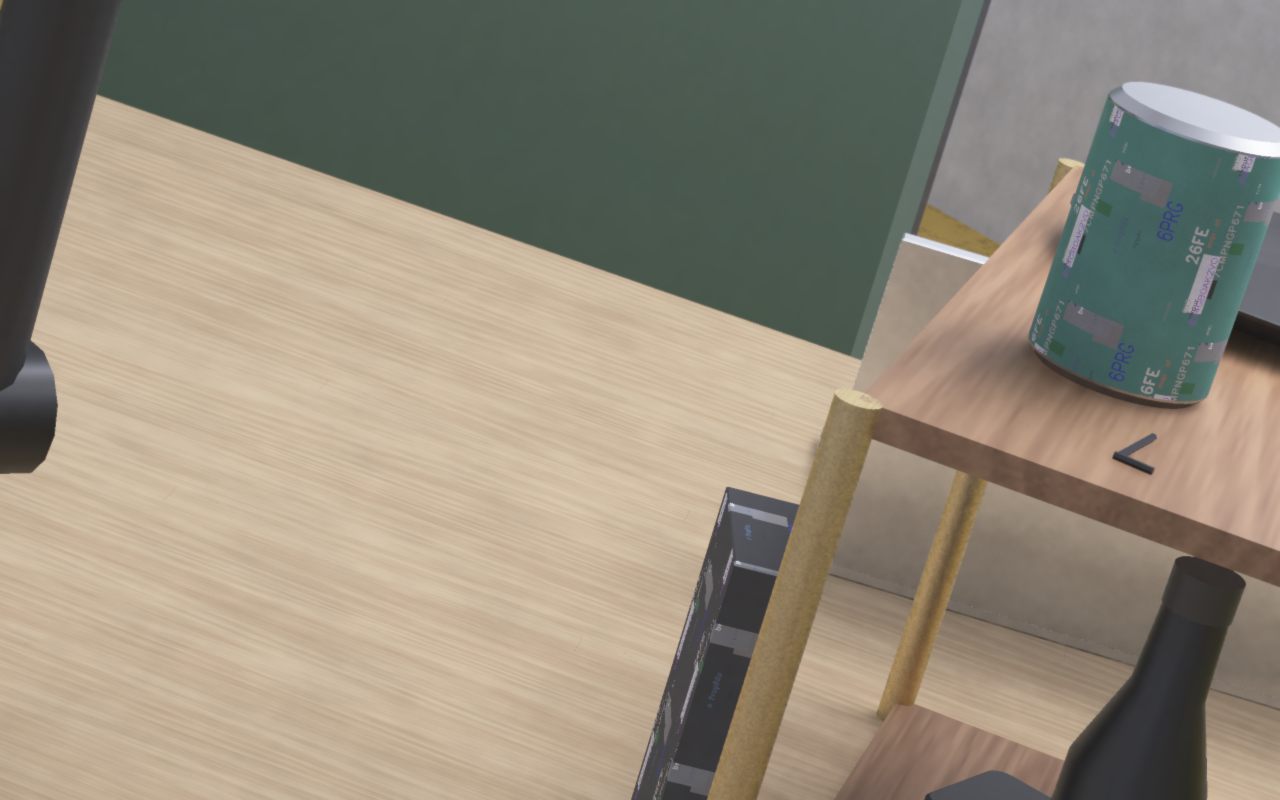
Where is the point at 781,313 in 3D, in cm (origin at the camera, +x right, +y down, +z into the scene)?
(11.8, -7.2, 261.8)

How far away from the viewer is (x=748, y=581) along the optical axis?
4.284 ft

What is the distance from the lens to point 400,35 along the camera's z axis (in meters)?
2.643

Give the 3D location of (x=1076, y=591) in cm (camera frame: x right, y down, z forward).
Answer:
(25.3, 11.1, 182.3)

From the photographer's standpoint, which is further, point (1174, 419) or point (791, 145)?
point (791, 145)

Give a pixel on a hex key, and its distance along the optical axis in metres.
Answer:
[1132, 449], 1.144 metres

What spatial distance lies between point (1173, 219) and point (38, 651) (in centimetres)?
59.4

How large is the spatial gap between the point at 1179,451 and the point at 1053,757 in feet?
1.693

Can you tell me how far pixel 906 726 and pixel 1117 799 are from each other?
36.5 cm

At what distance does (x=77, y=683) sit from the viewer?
1.454 meters

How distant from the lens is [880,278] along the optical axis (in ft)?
8.633

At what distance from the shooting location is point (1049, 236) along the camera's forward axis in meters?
1.421

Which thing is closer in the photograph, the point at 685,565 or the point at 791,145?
the point at 685,565

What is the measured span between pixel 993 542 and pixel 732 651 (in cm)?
52.7

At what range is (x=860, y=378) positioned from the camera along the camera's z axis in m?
1.774

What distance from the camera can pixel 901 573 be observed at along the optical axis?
72.35 inches

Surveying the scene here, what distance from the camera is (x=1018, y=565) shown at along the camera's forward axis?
71.68 inches

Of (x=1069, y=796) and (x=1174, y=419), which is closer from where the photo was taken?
(x=1174, y=419)
